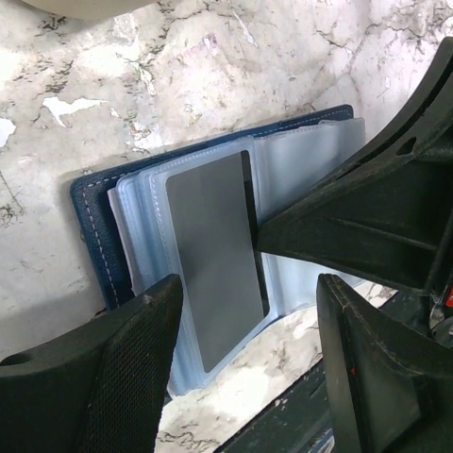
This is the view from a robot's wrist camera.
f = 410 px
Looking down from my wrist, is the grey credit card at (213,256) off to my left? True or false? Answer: True.
